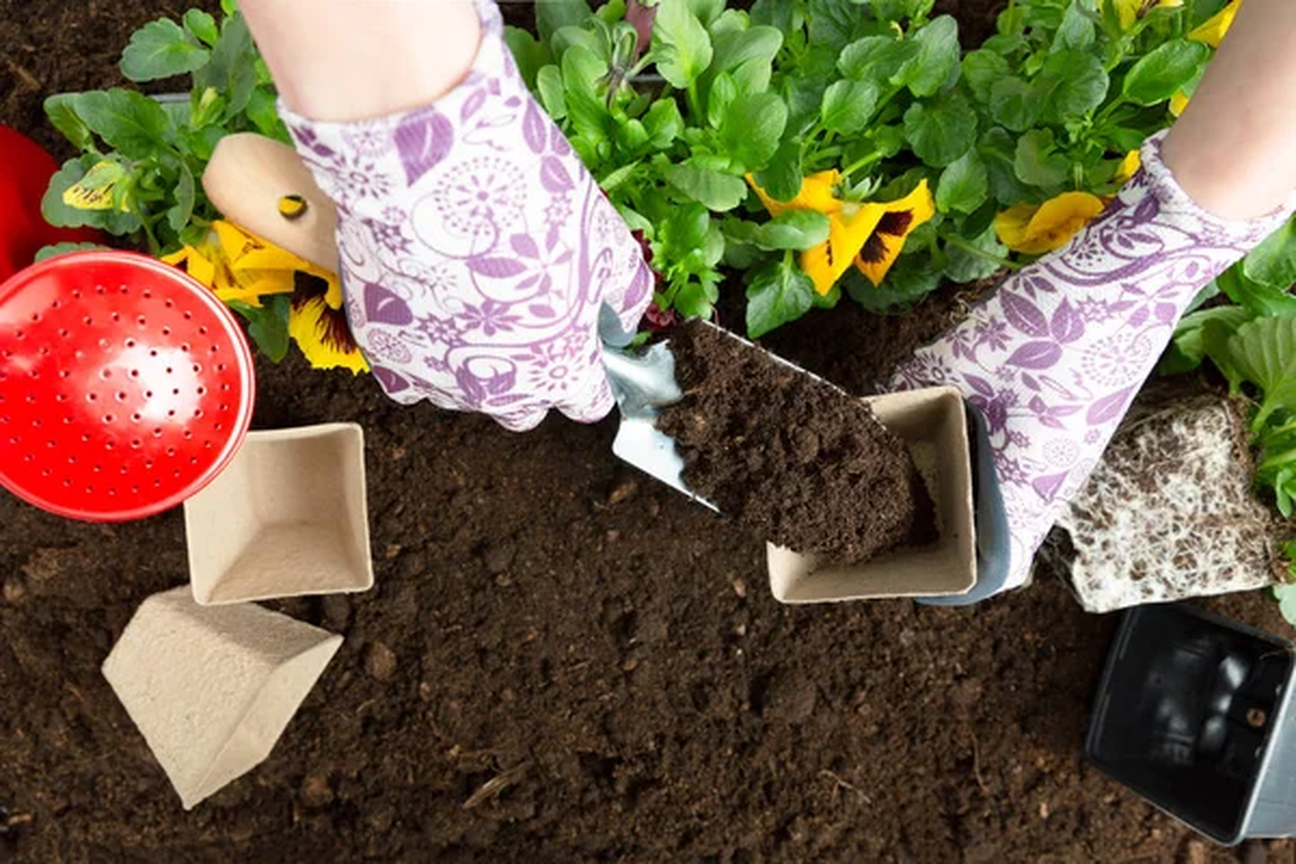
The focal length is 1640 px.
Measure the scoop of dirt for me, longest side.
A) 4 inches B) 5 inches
B

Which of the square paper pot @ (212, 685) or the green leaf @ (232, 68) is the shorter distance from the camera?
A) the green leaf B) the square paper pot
A

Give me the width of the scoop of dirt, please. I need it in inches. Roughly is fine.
3 inches

